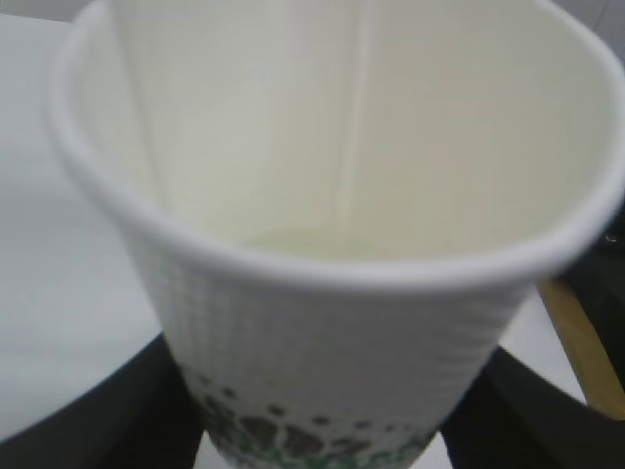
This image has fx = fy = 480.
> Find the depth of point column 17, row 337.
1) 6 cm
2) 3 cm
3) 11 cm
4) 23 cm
4)
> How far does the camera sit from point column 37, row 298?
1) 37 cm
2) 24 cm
2)
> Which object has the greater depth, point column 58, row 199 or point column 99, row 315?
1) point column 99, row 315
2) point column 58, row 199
2)
